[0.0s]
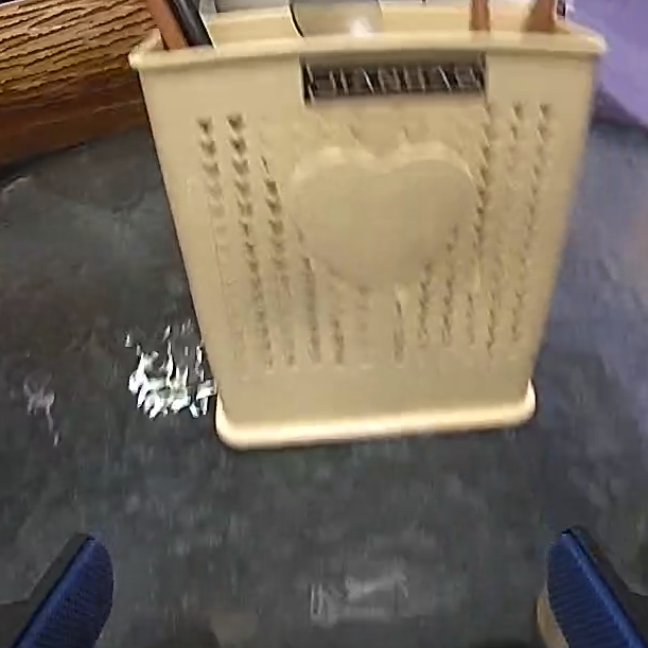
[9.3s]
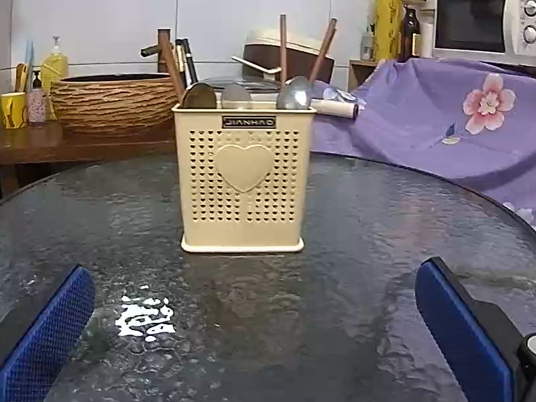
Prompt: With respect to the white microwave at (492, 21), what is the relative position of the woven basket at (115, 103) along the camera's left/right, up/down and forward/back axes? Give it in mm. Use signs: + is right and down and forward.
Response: [-1032, 259, -51]

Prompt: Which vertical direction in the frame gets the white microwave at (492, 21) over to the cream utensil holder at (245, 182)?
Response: down

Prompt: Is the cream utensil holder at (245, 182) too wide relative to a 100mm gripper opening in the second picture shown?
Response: yes

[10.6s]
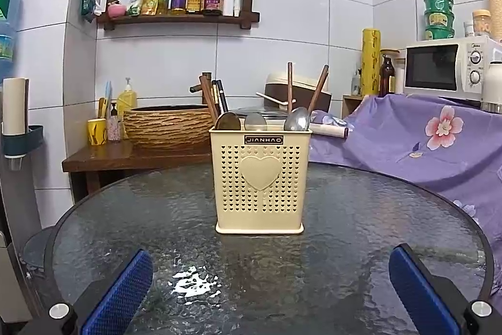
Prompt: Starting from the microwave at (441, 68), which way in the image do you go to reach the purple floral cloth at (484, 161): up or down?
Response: down

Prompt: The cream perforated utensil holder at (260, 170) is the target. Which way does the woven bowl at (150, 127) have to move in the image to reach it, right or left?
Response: right

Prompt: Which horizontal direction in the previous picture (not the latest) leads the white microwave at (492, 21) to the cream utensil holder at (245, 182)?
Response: left

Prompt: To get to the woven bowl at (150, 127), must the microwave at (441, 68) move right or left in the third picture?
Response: left

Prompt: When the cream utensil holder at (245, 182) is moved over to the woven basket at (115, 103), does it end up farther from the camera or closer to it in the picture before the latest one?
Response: farther

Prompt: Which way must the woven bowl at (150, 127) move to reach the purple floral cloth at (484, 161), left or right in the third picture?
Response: right

